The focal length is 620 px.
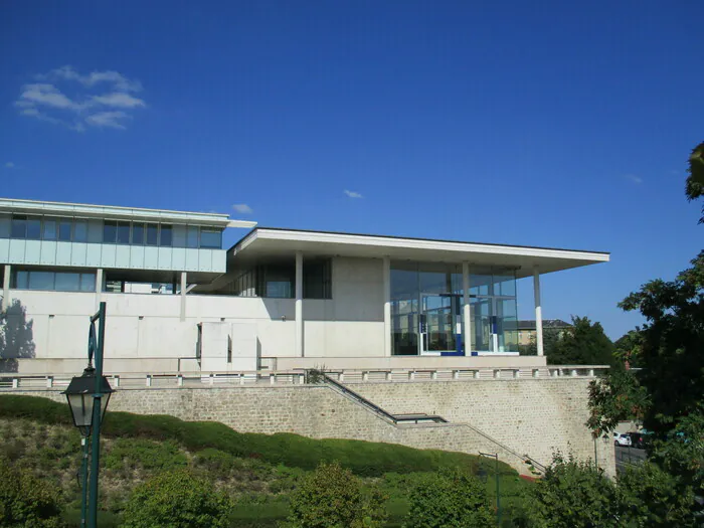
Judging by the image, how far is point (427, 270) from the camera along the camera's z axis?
3806 cm

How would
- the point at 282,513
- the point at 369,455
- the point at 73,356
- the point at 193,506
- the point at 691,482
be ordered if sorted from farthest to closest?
1. the point at 73,356
2. the point at 369,455
3. the point at 282,513
4. the point at 193,506
5. the point at 691,482

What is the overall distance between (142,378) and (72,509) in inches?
297

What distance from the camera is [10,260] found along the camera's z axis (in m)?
30.2

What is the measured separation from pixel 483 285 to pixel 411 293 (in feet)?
17.2

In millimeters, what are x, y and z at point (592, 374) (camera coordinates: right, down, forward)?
(12912, 5930, 33156)

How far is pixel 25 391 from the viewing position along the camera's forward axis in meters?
22.5

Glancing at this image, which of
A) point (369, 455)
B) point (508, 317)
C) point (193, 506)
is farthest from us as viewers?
point (508, 317)

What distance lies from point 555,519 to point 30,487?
9291 mm

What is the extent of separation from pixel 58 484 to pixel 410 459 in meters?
12.2

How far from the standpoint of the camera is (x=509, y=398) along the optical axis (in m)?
30.1

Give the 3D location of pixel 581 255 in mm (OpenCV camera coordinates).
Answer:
(14304, -501, 38500)

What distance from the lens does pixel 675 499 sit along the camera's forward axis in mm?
8109

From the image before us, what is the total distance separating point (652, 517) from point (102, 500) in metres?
15.6

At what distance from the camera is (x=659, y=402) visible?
12180 millimetres

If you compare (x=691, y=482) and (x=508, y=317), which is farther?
(x=508, y=317)

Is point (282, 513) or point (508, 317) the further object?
point (508, 317)

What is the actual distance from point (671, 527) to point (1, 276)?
3176cm

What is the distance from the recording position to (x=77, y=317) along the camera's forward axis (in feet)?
101

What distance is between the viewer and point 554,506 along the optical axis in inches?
377

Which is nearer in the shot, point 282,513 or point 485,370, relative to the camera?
point 282,513

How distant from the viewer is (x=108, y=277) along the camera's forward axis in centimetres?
3269

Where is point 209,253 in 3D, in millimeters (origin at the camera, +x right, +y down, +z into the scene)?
(-7708, -545, 33500)
